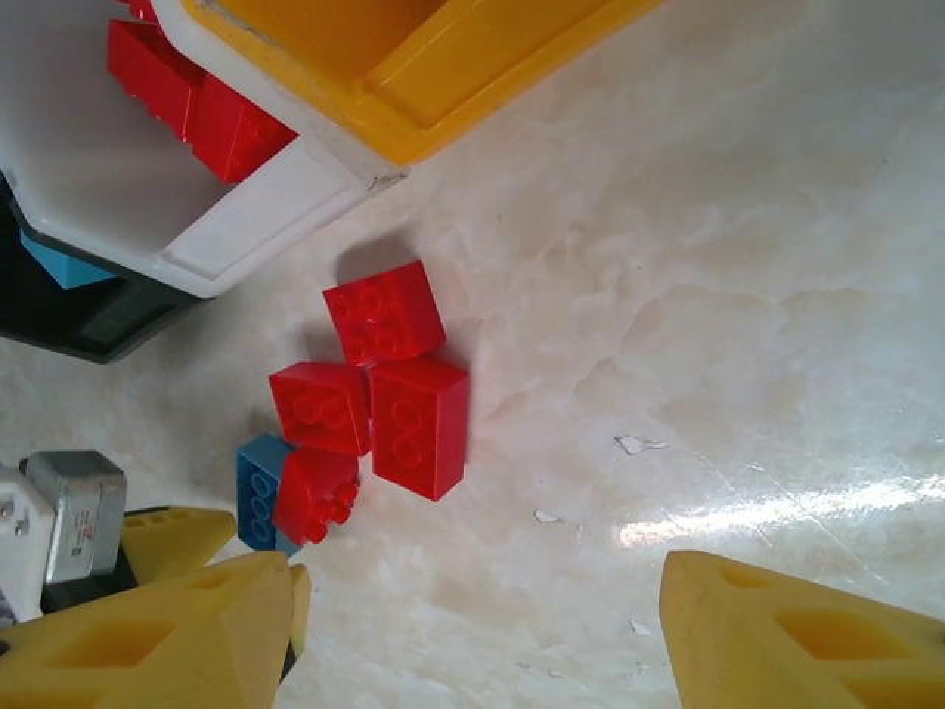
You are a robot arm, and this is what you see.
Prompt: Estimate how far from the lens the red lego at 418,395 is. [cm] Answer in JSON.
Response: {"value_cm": 20.8}

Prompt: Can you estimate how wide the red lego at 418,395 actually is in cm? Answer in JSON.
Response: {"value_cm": 3.6}

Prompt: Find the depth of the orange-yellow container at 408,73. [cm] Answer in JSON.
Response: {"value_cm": 14.2}

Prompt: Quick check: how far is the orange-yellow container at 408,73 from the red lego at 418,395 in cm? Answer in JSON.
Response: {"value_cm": 10.6}

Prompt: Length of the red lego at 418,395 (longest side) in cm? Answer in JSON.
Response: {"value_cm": 5.2}

